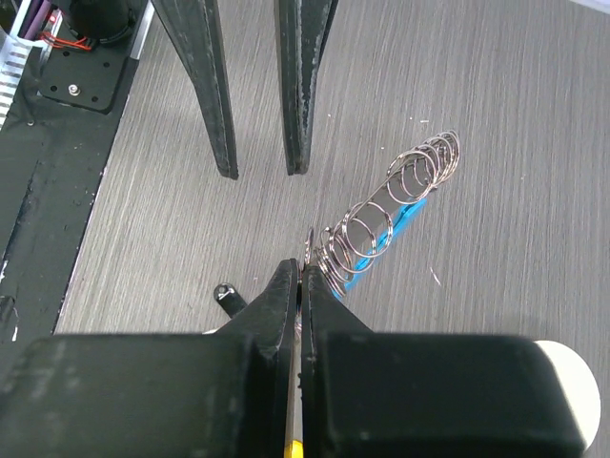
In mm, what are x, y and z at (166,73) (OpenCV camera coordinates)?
(-153, -168, 404)

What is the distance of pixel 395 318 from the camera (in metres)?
0.408

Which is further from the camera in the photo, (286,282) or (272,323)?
(286,282)

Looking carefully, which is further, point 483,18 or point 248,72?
point 483,18

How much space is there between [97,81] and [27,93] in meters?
0.068

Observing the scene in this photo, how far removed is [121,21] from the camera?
1.232ft

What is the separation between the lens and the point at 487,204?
0.450 meters

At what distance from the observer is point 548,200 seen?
0.466 m

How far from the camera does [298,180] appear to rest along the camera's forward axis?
41.2 centimetres

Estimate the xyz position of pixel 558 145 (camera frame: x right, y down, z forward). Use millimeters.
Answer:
(328, -108, 481)

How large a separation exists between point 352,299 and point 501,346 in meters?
0.376

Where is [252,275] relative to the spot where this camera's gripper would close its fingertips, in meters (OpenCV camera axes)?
(-0.054, 0.030, 0.238)

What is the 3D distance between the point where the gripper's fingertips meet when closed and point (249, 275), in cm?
24.6

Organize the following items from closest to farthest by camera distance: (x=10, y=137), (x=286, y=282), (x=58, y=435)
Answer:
(x=58, y=435) → (x=286, y=282) → (x=10, y=137)

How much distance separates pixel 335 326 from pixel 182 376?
56mm

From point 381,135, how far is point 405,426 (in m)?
0.435

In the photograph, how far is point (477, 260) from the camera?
0.436m

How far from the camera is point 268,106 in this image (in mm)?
419

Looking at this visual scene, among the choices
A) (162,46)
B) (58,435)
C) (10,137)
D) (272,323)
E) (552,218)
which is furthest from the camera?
(552,218)

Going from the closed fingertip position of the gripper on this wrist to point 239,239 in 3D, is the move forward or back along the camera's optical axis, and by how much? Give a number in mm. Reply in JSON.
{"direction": "forward", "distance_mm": 242}

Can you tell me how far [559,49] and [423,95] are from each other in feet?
0.737

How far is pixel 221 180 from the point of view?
39.7 centimetres

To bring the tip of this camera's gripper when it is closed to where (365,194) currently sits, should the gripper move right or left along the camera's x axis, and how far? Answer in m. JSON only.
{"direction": "right", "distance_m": 0.069}

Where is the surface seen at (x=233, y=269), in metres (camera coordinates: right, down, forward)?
(-0.075, 0.042, 0.385)

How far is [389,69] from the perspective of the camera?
0.454 metres

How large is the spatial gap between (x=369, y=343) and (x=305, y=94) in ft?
0.310

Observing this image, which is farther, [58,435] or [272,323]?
[272,323]
